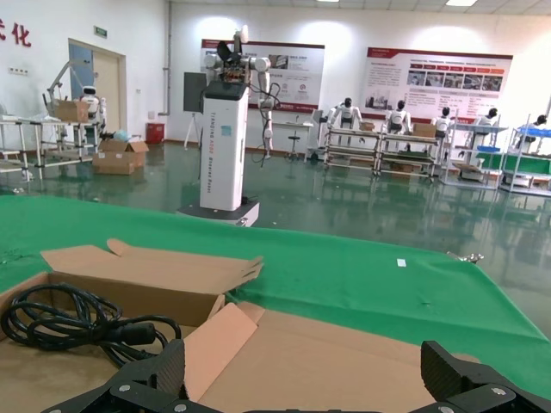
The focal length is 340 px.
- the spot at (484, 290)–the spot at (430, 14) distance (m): 6.8
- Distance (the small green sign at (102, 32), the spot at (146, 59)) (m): 1.0
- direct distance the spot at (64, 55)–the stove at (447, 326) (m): Can't see any stove
